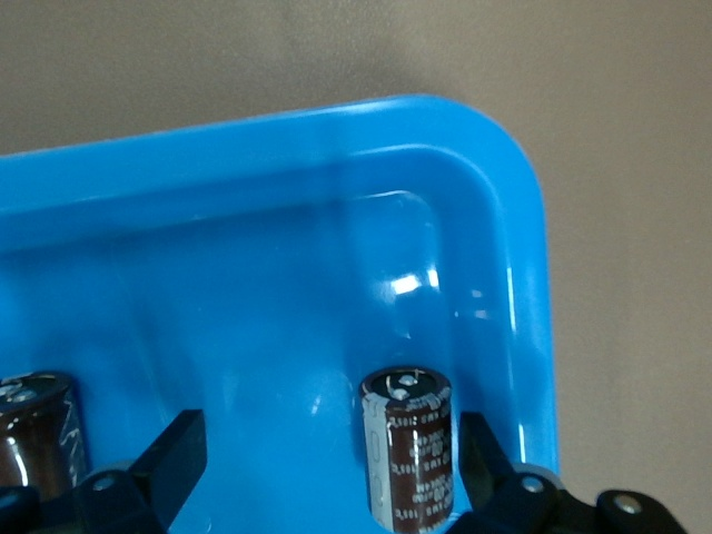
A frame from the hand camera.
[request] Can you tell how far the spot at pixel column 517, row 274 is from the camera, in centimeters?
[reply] Approx. 12 cm
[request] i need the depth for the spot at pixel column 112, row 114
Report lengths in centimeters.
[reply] Approx. 13 cm
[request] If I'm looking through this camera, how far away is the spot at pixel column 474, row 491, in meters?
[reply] Approx. 0.13 m
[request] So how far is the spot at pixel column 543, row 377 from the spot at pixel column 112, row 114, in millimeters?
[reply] Approx. 155 mm
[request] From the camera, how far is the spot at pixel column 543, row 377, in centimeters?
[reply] Approx. 13 cm
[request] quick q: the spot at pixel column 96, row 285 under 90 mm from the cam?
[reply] No
